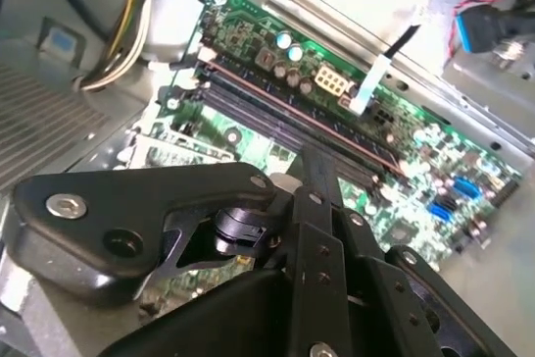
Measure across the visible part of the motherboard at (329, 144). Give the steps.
Real size ≈ 23.5 cm
Endpoints: (193, 81), (489, 219)
Apparent size = sqrt((489 - 193)^2 + (219 - 81)^2) = 327 px
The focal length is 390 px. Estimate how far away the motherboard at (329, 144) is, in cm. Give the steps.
Depth = focal length * real size / apparent size = 390 * 23.5 / 327 = 28.0 cm
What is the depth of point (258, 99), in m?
0.240
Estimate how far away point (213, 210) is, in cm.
9.7
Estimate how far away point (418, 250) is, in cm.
30.9
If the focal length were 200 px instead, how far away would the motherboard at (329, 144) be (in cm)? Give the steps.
Depth = focal length * real size / apparent size = 200 * 23.5 / 327 = 14.4 cm
